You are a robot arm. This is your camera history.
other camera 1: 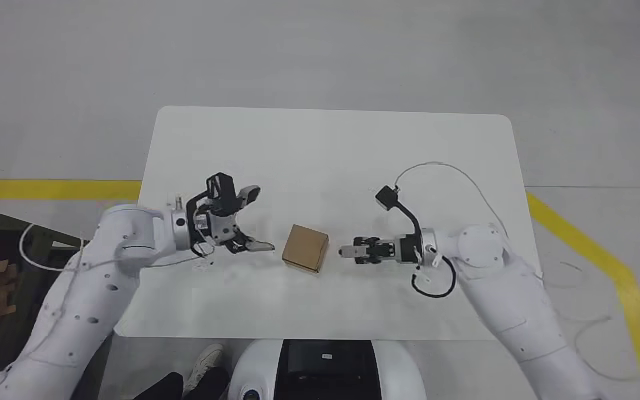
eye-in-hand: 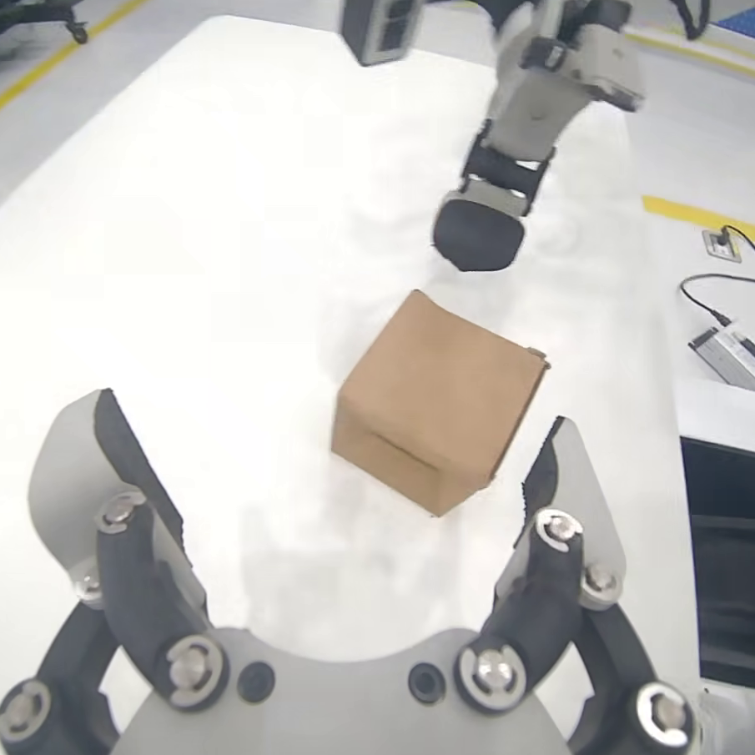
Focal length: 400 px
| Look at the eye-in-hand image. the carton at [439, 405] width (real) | 8 cm. |
